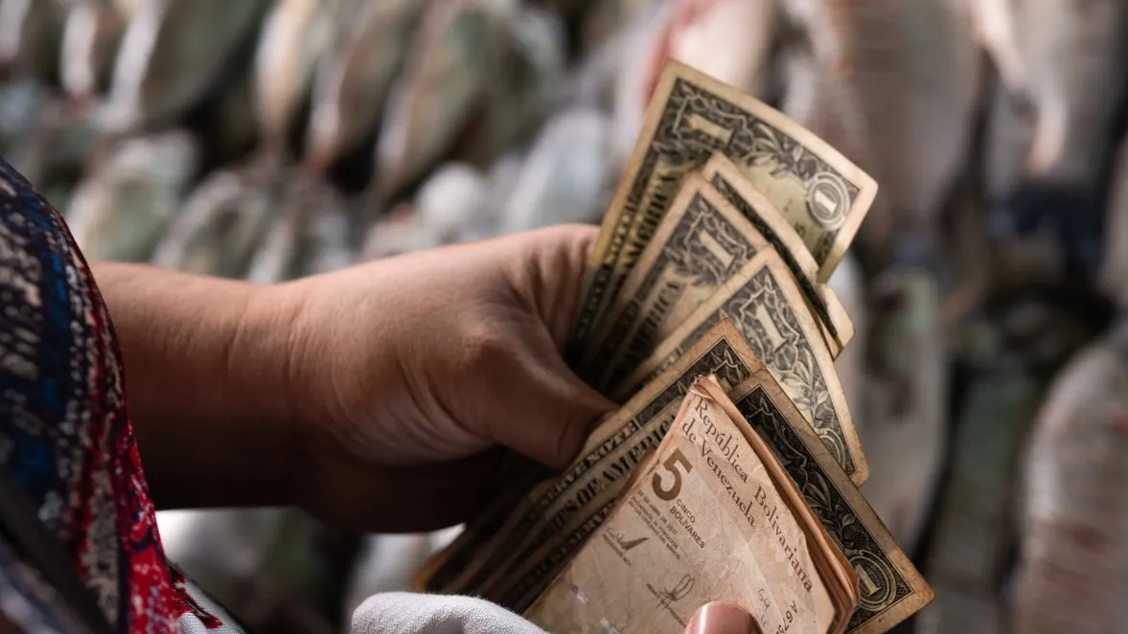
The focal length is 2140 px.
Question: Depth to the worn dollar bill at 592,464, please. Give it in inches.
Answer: 22

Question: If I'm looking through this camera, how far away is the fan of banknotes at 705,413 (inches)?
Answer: 20

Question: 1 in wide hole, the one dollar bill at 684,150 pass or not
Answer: no

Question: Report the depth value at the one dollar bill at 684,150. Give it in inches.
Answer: 23

